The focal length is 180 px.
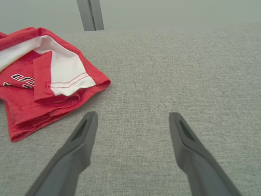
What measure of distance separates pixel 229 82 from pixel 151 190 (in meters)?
0.150

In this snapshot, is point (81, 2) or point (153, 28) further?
point (81, 2)

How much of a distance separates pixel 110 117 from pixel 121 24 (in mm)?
536

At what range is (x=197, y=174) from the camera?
70 millimetres

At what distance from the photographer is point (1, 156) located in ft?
0.502

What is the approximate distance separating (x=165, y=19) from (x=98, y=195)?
61.0 cm

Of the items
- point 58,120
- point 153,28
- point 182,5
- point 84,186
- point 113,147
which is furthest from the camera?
point 182,5

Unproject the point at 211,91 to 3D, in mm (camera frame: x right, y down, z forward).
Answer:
(89, -8, 199)

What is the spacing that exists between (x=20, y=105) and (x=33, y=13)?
58.7 centimetres

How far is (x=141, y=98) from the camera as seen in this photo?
0.195 m

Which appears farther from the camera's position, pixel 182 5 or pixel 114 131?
pixel 182 5

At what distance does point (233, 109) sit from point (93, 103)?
14.1 cm

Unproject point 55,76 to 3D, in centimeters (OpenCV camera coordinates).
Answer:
(-7.5, -2.2, 17.9)

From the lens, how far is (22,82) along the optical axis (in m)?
0.178

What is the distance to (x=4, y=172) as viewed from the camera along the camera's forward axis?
0.143 metres

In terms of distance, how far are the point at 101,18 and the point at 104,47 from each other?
1.296 ft

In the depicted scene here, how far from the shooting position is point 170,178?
135 mm

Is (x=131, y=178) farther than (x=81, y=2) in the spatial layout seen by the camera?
No

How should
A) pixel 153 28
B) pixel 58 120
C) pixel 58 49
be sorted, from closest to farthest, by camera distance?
pixel 58 120, pixel 58 49, pixel 153 28

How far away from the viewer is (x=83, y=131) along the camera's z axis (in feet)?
0.291

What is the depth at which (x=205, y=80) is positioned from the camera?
0.212m

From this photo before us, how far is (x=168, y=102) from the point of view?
19.0 cm

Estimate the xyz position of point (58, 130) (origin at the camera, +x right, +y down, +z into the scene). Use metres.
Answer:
(-0.068, 0.030, 0.170)
